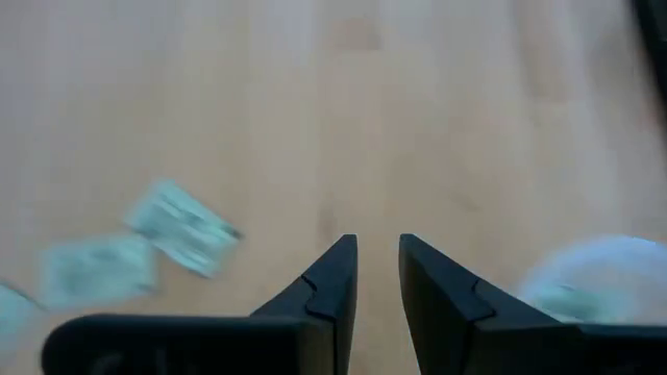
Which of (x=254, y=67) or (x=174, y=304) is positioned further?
(x=254, y=67)

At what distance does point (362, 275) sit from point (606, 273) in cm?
15.1

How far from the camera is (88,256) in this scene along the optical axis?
0.194m

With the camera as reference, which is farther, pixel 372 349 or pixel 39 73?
pixel 39 73

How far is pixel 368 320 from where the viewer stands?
19.2 centimetres

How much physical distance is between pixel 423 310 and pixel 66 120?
24.9 centimetres

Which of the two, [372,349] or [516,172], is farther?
[516,172]

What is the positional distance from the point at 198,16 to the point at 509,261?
0.266 meters

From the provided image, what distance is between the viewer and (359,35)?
24.0 cm

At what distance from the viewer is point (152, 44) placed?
0.761 ft

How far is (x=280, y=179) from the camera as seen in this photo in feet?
0.692

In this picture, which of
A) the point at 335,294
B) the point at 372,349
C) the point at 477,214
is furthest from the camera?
the point at 477,214

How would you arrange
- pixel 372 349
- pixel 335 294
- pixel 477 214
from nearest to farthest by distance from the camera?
1. pixel 335 294
2. pixel 372 349
3. pixel 477 214

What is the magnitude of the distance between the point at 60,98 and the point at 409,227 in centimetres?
24.0

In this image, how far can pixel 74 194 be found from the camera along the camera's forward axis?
203mm

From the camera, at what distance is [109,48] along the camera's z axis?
23.0cm

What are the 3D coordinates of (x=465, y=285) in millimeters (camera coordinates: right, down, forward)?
(27, 20, 70)

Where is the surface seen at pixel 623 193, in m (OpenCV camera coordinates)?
(0.188, 0.002, 0.219)

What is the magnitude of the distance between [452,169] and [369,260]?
0.263ft

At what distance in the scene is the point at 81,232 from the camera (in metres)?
0.198

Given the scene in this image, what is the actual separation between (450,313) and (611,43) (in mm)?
291

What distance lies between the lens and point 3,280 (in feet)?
0.620

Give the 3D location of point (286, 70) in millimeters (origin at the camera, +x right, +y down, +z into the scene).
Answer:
(-35, -83, 231)
